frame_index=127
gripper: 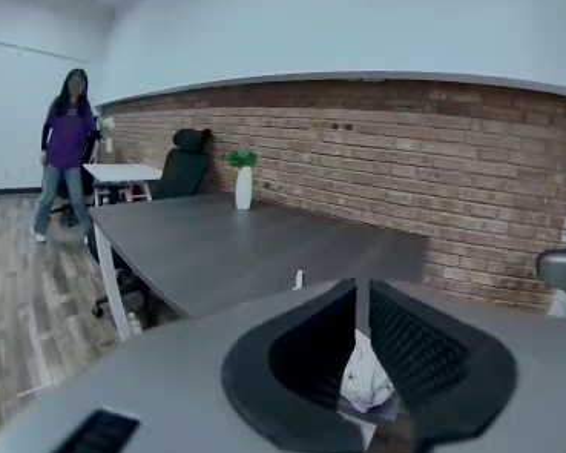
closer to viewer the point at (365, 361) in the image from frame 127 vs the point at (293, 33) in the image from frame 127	the point at (365, 361) in the image from frame 127
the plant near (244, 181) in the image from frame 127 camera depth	111.9 cm
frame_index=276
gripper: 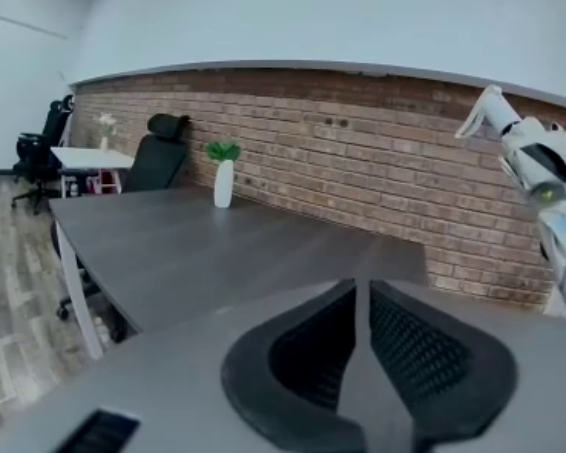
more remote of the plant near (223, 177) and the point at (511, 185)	the plant near (223, 177)
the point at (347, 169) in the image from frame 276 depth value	93.8 cm
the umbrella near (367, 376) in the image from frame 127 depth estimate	27.5 cm
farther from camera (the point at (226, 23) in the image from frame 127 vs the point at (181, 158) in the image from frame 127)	the point at (181, 158) in the image from frame 127
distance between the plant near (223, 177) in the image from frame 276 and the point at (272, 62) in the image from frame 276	55.8 cm
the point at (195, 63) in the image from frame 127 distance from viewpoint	139.5 cm
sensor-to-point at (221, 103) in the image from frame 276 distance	123.8 cm
